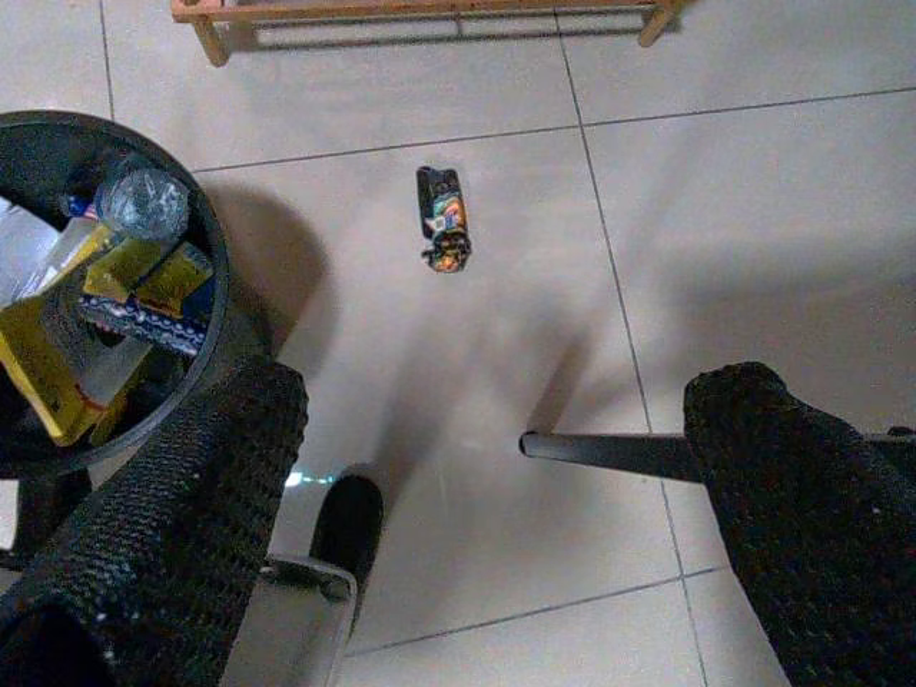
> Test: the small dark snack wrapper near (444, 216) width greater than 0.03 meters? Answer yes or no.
yes
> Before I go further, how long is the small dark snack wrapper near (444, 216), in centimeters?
I'd say 12.5 centimeters.
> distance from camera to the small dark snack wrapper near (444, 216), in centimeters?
About 67.7 centimeters.
